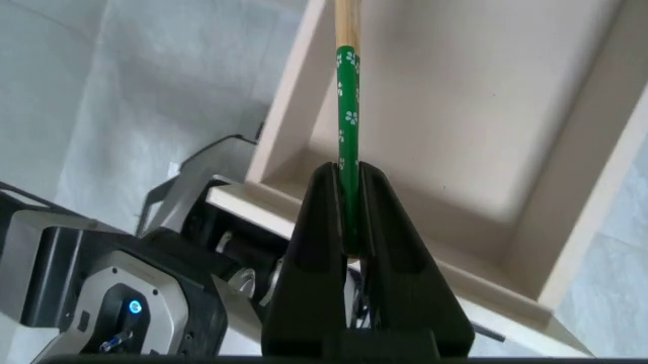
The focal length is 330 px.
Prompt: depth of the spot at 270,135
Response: It's 39.9 cm away.

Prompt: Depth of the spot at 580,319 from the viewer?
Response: The depth is 71.6 cm.

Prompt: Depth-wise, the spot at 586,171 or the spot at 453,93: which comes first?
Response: The nearer one is the spot at 586,171.

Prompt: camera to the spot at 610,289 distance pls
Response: Depth: 69.9 cm.

